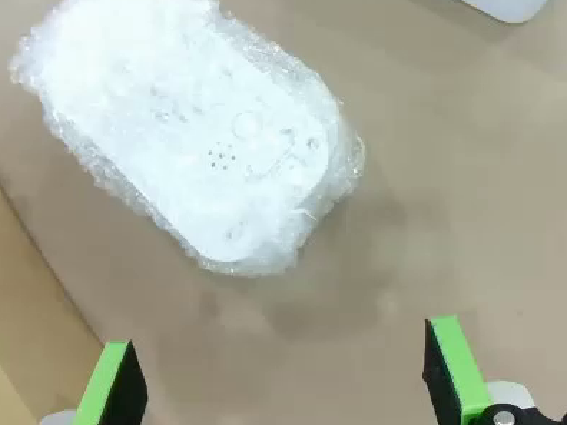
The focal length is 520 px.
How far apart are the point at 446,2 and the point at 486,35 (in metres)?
0.027

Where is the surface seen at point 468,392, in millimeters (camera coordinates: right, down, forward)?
(41, 40, 106)

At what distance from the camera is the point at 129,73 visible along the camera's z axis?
7.69 inches

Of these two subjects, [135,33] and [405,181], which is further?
[405,181]

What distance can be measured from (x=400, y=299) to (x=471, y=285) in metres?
0.035

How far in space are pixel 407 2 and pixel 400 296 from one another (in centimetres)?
14.9

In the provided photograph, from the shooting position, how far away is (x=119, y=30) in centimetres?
19.6

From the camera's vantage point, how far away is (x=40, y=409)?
0.180 m

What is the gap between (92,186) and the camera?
0.876 feet

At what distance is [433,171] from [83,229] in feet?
0.600

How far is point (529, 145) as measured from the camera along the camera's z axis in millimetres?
236

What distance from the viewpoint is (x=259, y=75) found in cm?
20.0

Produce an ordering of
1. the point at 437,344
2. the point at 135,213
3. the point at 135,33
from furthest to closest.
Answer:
the point at 135,213
the point at 135,33
the point at 437,344

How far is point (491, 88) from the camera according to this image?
240 mm

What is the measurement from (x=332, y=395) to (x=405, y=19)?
192 millimetres

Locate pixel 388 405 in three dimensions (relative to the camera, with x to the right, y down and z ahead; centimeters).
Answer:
(5.1, 9.4, 23.8)

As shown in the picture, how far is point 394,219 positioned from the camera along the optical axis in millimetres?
244

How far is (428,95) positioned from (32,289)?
0.218 meters

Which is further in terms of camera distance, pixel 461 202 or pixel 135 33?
pixel 461 202

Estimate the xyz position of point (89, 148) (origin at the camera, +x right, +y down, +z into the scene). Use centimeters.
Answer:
(-7.9, -2.6, 20.2)

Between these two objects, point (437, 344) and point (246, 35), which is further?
point (246, 35)

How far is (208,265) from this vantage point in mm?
205

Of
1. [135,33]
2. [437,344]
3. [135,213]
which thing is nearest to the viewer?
[437,344]
